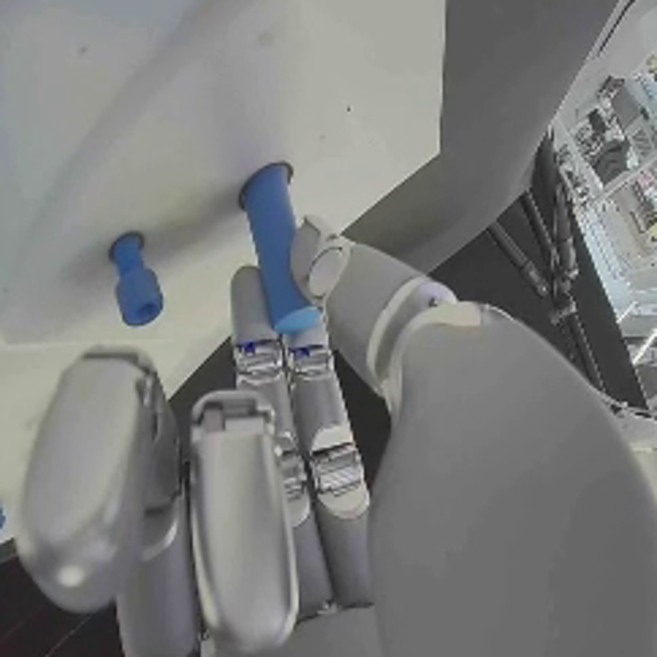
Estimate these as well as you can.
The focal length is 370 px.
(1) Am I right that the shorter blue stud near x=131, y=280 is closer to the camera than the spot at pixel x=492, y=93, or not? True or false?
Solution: true
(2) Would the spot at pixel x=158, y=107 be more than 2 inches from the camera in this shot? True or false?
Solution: true
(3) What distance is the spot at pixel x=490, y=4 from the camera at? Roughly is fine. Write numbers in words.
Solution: five inches
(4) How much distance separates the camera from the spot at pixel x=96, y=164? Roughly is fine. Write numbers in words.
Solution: three inches
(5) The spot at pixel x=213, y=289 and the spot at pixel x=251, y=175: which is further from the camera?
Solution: the spot at pixel x=213, y=289
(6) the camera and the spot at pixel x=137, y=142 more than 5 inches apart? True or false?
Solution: false
